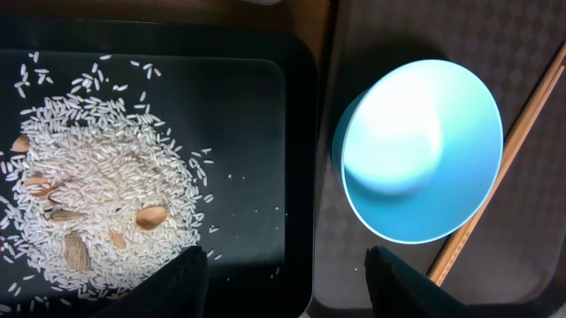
Q1. alignment move for the black tray @ (233, 94) (centimetres)? Roughly is fine.
A1. 3 to the left, then 3 up

Q2. How much farther forward along the approach axis is the bowl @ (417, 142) than the fingertips (centimetres)? Roughly is fine. Just the number.
A2. 14

Q3. Would a move to the left bring the gripper in line with the bowl?
A3. no

Q4. remaining gripper advance to the black tray @ (233, 94) (centimetres)? Roughly is fine. Just the number.
A4. 12

